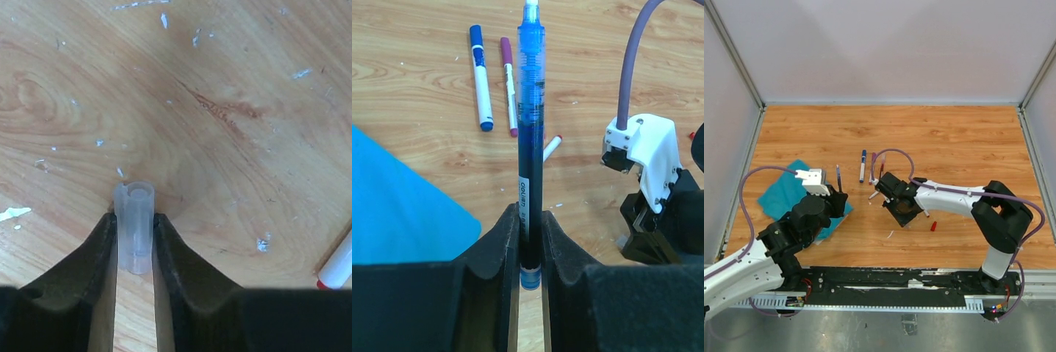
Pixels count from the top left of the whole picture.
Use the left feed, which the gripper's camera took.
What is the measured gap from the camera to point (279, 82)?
12.2 centimetres

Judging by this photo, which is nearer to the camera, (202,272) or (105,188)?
(202,272)

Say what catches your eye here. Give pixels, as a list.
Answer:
- clear cap (135, 201)

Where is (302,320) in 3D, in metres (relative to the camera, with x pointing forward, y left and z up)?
(0.034, -0.011, -0.012)

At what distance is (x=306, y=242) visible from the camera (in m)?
0.17

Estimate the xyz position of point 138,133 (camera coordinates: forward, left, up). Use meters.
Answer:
(0.128, 0.013, 0.015)

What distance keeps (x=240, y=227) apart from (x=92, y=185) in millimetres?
62

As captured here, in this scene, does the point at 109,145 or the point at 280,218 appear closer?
the point at 109,145

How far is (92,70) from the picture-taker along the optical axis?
11.4cm

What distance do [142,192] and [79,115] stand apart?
0.125 feet

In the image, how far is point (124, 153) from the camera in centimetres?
13.2

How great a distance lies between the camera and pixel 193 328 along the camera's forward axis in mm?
46

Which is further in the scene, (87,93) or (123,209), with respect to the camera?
(123,209)

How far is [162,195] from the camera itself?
5.69 inches

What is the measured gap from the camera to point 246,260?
17.0cm

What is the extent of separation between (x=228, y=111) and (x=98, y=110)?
0.04 m

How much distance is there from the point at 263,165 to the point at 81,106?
68 mm

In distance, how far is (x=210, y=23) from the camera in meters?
0.11
